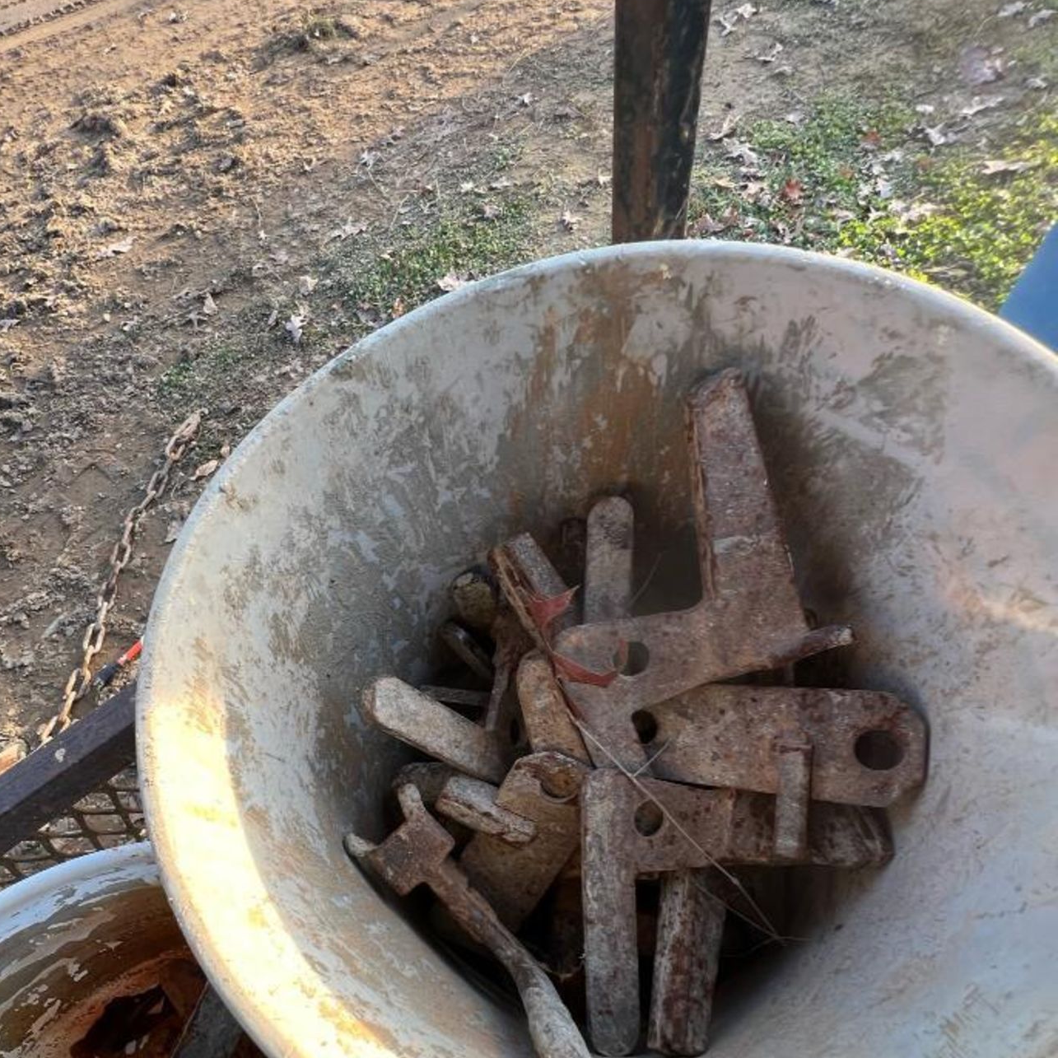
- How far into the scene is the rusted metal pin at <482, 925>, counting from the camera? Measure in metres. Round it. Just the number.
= 0.52
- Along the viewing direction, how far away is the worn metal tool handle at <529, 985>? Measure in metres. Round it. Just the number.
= 0.49
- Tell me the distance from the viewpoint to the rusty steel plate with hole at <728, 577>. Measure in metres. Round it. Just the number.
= 0.50
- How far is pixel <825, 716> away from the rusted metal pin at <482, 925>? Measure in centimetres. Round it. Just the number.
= 17
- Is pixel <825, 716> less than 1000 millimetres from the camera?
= yes
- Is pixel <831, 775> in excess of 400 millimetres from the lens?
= yes
